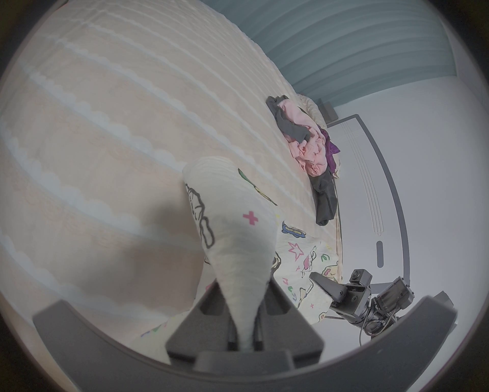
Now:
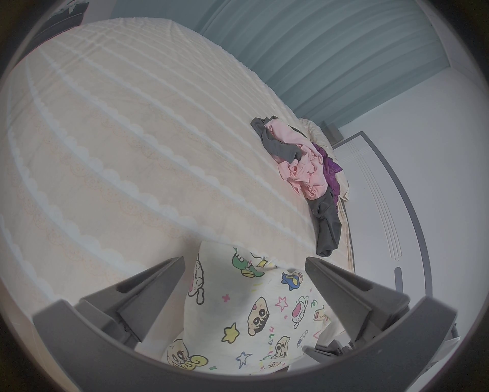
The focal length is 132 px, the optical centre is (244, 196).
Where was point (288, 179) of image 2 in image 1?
[297, 157]
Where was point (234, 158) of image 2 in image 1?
[260, 138]
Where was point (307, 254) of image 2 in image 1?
[311, 223]
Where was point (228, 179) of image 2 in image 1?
[259, 158]
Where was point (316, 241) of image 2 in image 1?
[315, 212]
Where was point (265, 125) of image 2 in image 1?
[278, 104]
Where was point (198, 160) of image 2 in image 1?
[237, 140]
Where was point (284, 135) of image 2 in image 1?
[294, 115]
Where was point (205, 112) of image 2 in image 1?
[231, 90]
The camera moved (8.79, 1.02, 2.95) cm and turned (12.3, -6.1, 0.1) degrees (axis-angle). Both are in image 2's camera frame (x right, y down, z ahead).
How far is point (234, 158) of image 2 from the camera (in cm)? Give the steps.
Same point in image 1: (260, 138)
Lens distortion: small
Corrected for the turn = (260, 138) rotated by (-12.3, 6.1, -0.1) degrees = (273, 169)
Parallax in x = 273 - 234 = 39 px
Pixels from centre = 273 - 244 = 29 px
Depth = (focal length * move right - pixels from centre * move ahead) / parallax = (132 * 8.79 - 29 * 2.95) / 39 = (1160.28 - 85.55) / 39 = 1074.73 / 39 = 27.6 cm
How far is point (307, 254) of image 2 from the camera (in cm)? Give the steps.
Same point in image 1: (311, 223)
Lens distortion: too large to triangulate
Depth ~ 32.0 cm
